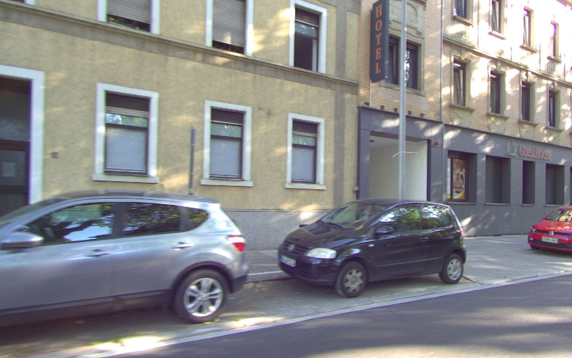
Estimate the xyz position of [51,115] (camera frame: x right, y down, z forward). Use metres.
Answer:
(-4.98, -1.29, 7.53)

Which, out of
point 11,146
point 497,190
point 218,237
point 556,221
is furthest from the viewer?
point 497,190

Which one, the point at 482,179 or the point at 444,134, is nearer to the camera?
the point at 444,134

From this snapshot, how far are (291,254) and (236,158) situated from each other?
176 inches

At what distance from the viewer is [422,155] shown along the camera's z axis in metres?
13.7

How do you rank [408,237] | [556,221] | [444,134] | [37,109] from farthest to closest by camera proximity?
[444,134] → [556,221] → [37,109] → [408,237]

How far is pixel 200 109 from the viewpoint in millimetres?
9230

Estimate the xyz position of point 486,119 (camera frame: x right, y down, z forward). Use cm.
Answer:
(865, -248, 1576)

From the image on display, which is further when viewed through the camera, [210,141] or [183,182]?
[210,141]

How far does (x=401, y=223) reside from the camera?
273 inches

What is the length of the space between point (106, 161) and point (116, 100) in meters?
1.40

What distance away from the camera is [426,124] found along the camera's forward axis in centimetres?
1342

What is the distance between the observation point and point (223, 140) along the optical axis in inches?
383

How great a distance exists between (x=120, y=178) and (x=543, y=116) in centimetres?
1971

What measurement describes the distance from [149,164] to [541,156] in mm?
18483

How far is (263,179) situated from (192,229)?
5677mm

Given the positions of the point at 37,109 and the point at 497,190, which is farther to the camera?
the point at 497,190

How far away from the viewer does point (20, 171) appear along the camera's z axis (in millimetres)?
8002

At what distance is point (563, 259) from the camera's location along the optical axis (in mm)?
9849

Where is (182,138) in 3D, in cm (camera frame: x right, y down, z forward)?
(-259, -97, 893)

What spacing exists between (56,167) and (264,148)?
16.5ft

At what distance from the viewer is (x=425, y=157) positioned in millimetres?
13511

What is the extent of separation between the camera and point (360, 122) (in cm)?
1177
